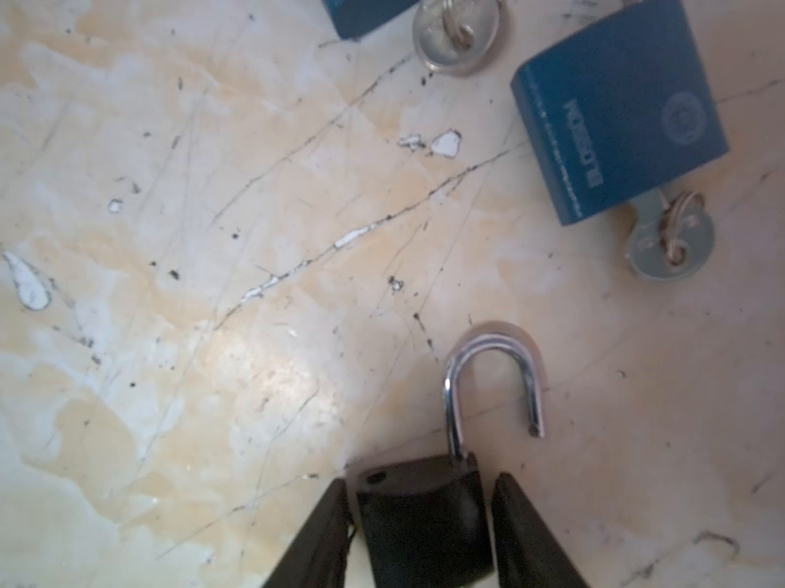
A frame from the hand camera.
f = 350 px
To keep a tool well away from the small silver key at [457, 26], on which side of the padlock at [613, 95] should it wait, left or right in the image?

right

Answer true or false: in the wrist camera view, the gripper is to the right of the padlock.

false

